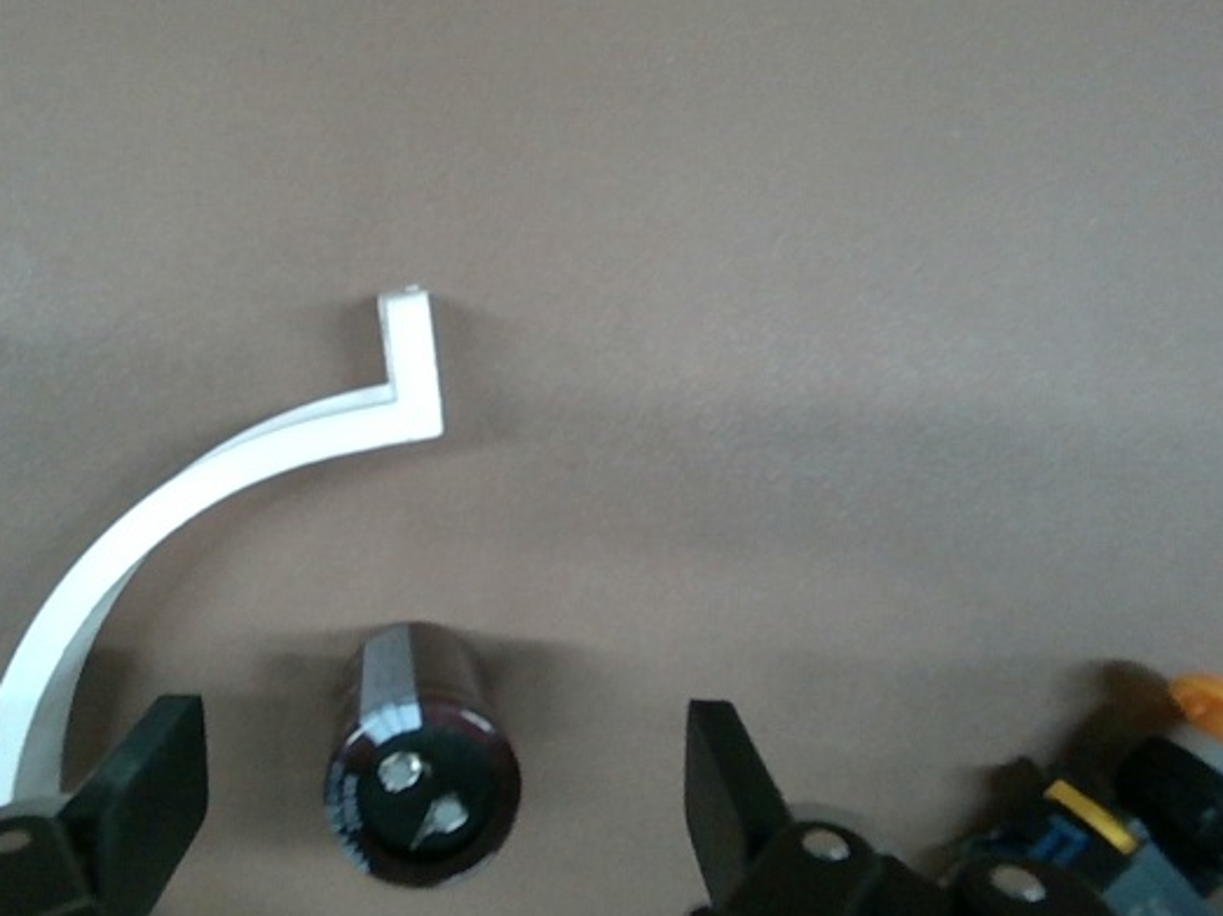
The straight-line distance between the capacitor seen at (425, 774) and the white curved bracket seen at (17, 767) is 0.070 m.
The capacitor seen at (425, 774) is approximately 0.028 m in width.
